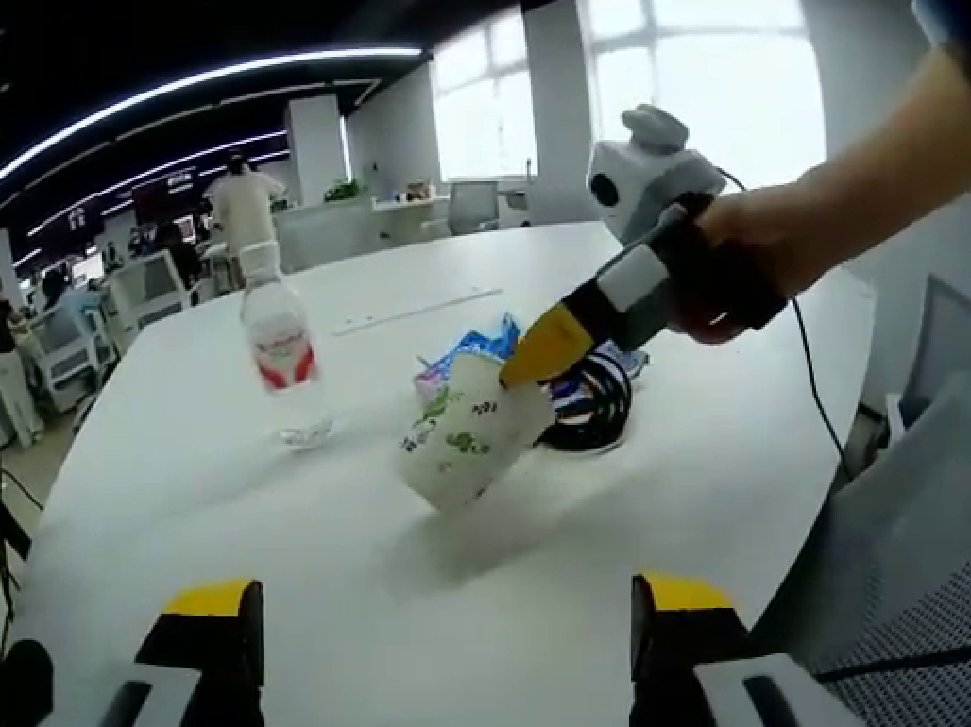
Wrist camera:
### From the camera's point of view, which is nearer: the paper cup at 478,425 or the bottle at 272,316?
the paper cup

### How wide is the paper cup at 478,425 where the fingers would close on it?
2.2 inches

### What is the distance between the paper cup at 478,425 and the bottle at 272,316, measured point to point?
7.1 inches

